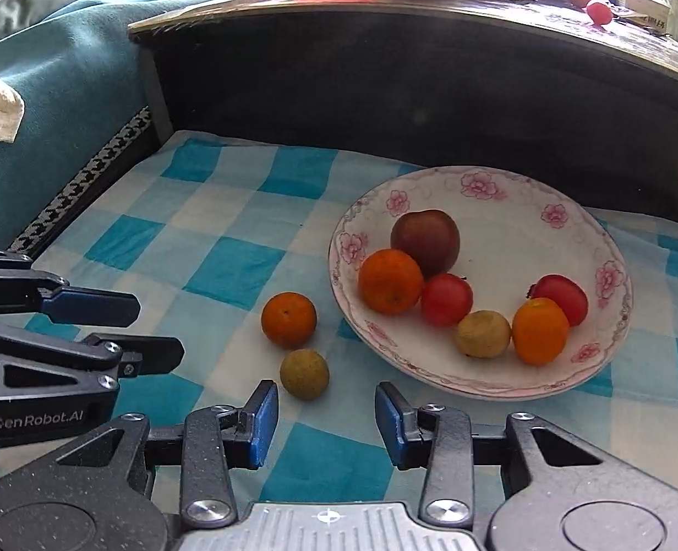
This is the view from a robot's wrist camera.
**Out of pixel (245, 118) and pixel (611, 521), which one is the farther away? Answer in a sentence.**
For pixel (245, 118) versus pixel (611, 521), the deeper object is pixel (245, 118).

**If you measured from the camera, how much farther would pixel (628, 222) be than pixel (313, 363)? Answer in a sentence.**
Compared with pixel (313, 363), pixel (628, 222) is farther from the lens by 6.4 cm.

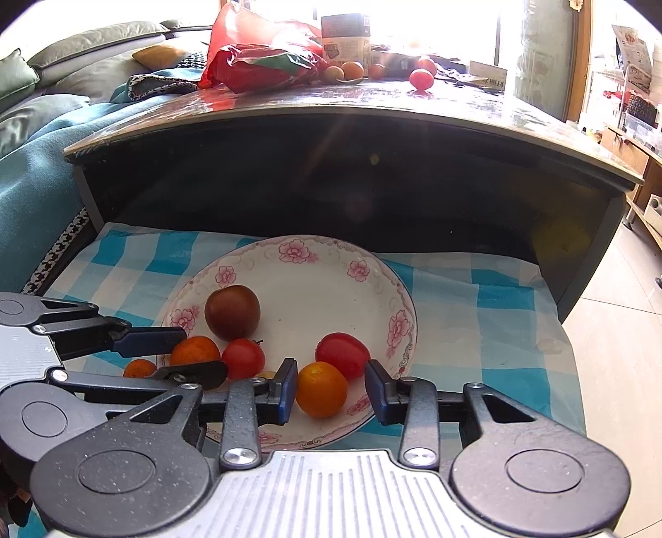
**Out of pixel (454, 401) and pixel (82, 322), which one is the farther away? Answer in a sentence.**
For pixel (454, 401) versus pixel (82, 322), the deeper object is pixel (82, 322).

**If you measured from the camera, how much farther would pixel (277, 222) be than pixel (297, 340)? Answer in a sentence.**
Compared with pixel (297, 340), pixel (277, 222) is farther from the lens by 6.5 cm.

